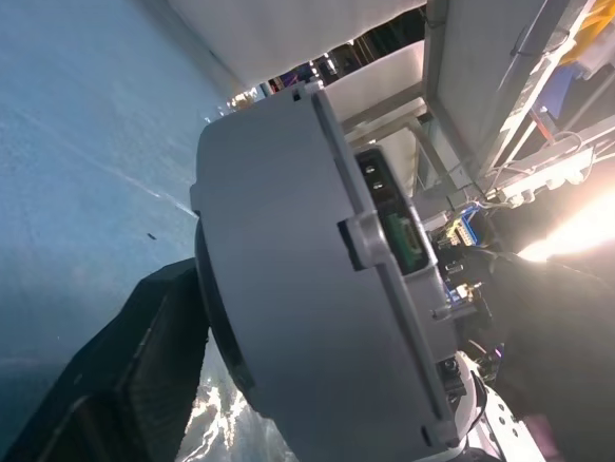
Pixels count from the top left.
> I want to know how far the point at (276, 371) is from the camera.
2.9 inches.
> I want to know how far the point at (296, 217) is from the camera.
2.9 inches.
> I want to know how far the point at (303, 217) is from the camera.
2.9 inches.
> I want to know how far the point at (257, 343) is from the camera.
2.8 inches.
> I want to know how far the point at (337, 411) is from the camera.
2.9 inches.
